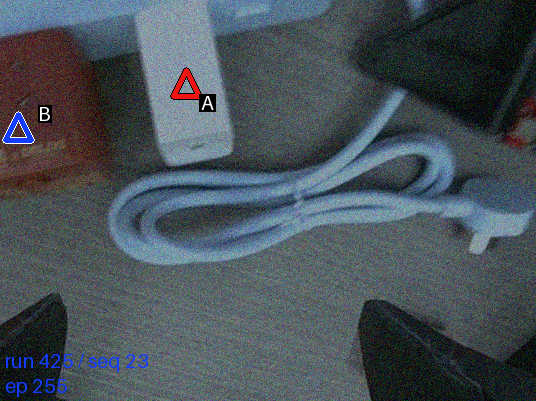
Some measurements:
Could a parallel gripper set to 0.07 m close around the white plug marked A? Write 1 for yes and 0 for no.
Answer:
1
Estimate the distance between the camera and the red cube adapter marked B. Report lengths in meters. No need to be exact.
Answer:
0.22
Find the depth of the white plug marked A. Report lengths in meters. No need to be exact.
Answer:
0.23
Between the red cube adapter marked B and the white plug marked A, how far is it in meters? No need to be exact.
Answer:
0.07
